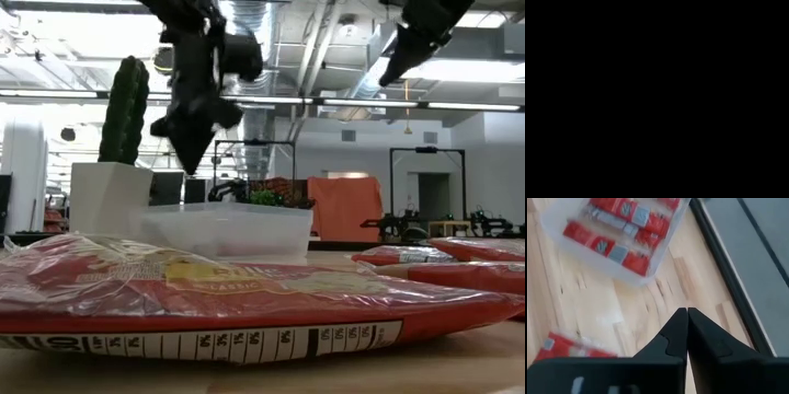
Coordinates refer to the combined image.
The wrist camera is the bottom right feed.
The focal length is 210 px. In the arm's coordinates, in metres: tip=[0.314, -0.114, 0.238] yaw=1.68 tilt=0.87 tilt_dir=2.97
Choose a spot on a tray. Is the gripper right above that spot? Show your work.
Tray: pixel (590, 262)
Spot straight below the gripper: (626, 362)
Gap right in the image ≈ -0.079 m
Gap up in the image ≈ 0.163 m
Image right, in the arm's axes = (cos(yaw), sin(yaw)) = (cos(1.68), sin(1.68)) = (-0.109, 0.994)
Image up, in the arm's axes = (-sin(yaw), cos(yaw)) = (-0.994, -0.109)
Move = gap right * image right + gap up * image up = -0.079 * (-0.109, 0.994) + 0.163 * (-0.994, -0.109) = (-0.153, -0.096) m
Goal = tip + move = (0.314, -0.114) + (-0.153, -0.096) = (0.161, -0.210) m
Distance to move = sqrt((-0.153)^2 + (-0.096)^2) = 0.181 m
Lined up (within 0.02 m)? 0.181 >= 0.02, so no
